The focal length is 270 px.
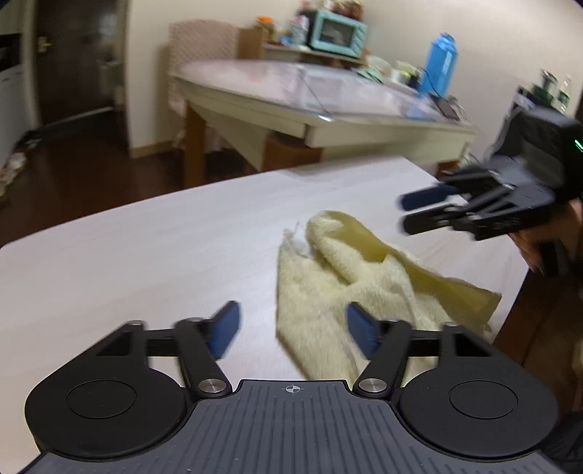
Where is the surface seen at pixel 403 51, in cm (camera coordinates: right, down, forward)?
(70.5, -120.3, 132.8)

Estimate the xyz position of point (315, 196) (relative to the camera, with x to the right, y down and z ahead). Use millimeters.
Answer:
(32, -61, 375)

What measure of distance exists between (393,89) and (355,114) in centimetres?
68.7

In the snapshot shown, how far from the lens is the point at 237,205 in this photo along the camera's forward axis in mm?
333

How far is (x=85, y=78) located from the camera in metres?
1.809

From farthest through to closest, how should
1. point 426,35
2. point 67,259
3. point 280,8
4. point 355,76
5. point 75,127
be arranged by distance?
point 75,127 → point 280,8 → point 426,35 → point 355,76 → point 67,259

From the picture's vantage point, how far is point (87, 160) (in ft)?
4.920

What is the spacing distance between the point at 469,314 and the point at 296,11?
2.038 metres

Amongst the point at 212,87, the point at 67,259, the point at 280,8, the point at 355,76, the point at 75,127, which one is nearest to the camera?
the point at 67,259

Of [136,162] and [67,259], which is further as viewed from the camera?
[136,162]

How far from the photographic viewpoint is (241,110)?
43.4 centimetres

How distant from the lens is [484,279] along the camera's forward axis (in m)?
0.308

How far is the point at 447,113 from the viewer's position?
77.0cm

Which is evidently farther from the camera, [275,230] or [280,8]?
[280,8]

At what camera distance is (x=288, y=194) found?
1.209ft

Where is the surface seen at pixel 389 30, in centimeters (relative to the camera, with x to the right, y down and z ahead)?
(63.8, -138.8, 131.9)

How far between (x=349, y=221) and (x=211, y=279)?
0.152 m

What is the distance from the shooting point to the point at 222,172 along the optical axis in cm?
156.7

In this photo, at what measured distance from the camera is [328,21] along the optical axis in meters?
1.331

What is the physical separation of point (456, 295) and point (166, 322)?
28.6 centimetres

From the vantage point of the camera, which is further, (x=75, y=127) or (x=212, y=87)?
(x=75, y=127)

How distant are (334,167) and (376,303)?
0.963 feet

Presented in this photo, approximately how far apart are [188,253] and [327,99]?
0.414m
